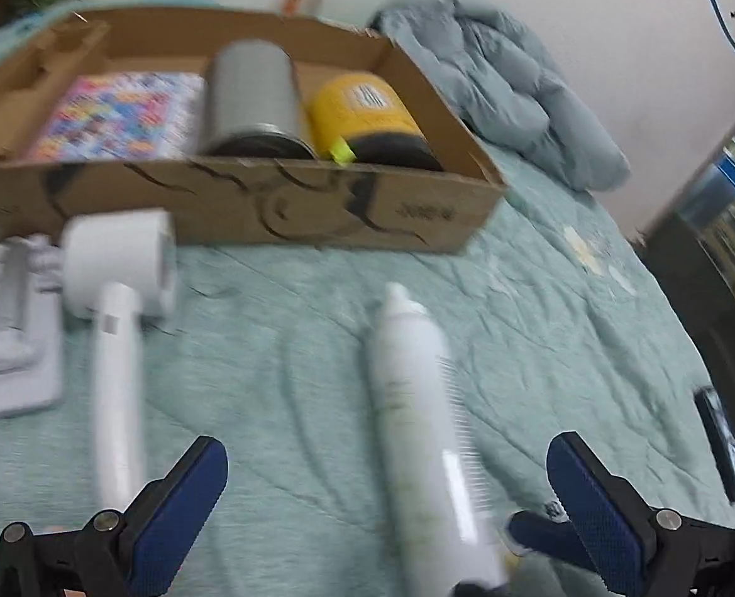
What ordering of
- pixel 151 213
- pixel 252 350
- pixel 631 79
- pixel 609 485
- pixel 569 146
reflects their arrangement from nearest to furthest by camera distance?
pixel 609 485, pixel 151 213, pixel 252 350, pixel 569 146, pixel 631 79

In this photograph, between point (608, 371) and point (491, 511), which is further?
point (608, 371)

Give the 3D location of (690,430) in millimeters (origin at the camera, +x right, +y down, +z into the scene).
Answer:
(366, 144, 306)

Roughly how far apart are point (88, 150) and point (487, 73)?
527mm

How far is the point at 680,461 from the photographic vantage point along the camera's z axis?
26.9cm

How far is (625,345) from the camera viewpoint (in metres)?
0.332

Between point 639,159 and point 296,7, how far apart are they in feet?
5.697

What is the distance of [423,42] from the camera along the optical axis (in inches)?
19.32

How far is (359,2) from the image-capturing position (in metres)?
0.776

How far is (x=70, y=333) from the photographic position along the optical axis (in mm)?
173

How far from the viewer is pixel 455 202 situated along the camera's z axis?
0.278 m

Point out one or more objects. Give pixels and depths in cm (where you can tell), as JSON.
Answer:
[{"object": "yellow can", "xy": [369, 119], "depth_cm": 25.2}, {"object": "cardboard box", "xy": [209, 201], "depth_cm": 21.5}, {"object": "colourful book", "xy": [124, 114], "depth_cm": 24.4}, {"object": "white bracket", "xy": [10, 340]}, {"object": "folded blue-grey quilt", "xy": [510, 82], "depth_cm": 52.0}, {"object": "white hair dryer", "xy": [117, 320], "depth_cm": 15.9}]

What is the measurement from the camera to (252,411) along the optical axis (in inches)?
7.55

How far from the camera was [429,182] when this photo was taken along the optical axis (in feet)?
0.830

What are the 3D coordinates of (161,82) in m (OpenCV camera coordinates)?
(-0.195, -0.206, 0.285)

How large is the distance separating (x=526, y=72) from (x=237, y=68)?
0.472 m

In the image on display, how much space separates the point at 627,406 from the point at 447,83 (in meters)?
0.473

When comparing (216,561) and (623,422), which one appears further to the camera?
(623,422)
